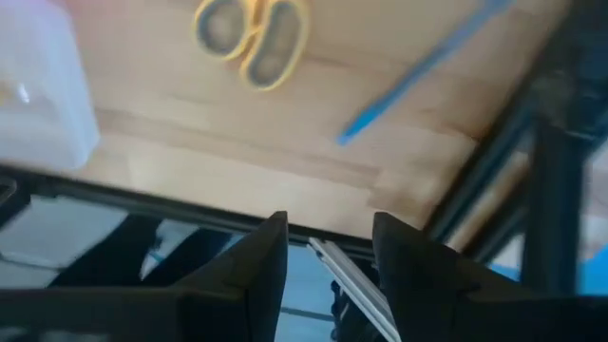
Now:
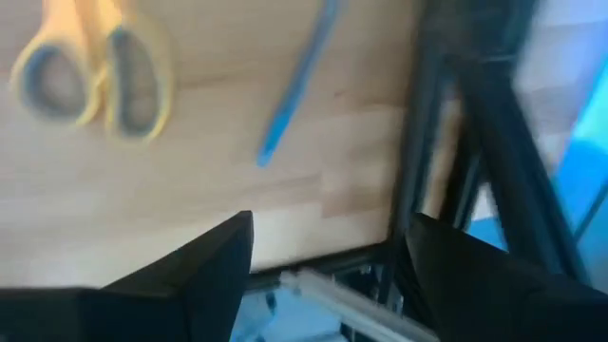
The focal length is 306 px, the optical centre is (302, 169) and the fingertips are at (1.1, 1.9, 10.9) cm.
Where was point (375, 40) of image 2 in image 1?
[480, 77]
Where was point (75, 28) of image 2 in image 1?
out of view
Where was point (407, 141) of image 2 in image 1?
[467, 171]
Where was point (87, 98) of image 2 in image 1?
[239, 42]
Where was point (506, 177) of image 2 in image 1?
[541, 238]
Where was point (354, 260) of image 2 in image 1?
[366, 250]
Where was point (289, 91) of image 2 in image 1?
[389, 92]
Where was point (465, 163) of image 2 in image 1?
[510, 211]
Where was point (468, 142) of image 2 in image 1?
[521, 194]
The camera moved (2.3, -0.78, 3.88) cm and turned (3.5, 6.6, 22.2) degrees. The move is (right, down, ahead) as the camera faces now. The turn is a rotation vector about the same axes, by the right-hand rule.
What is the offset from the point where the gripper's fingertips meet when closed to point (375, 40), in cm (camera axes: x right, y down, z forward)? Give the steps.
Same point in image 1: (480, 77)
Lens distortion: small
Corrected for the turn = (480, 77) rotated by (-3.5, -6.6, -22.2) degrees = (393, 51)
Disparity in x = 393 - 375 = 18 px
Pixels from centre = 393 - 302 = 91 px
Depth = (focal length * move right - pixels from centre * move ahead) / disparity = (306 * 2.3 - 91 * 3.88) / 18 = (703.8 - 353.08) / 18 = 350.72 / 18 = 19.5 cm
Right of the camera = (x - centre x) * depth / focal length = (375 - 302) * 19.5 / 306 = 4.7 cm
Down from the camera = (y - centre y) * depth / focal length = (40 - 169) * 19.5 / 306 = -8.2 cm
Offset = (right, down, depth) - fingertips = (4.7, -8.2, 19.5) - (1.1, 1.9, 10.9) = (3.6, -10.1, 8.6) cm
Would the fingertips close on that exact spot? no
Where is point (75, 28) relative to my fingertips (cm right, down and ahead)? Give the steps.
Same point in image 1: out of view, so can't triangulate
Depth: about 14.7 cm
Right of the camera: about -11.1 cm
Down from the camera: about -6.9 cm
Offset = (right, down, depth) - fingertips = (-11.1, -6.9, 14.7) - (1.1, 1.9, 10.9) = (-12.2, -8.8, 3.8) cm
Would the fingertips close on that exact spot? no
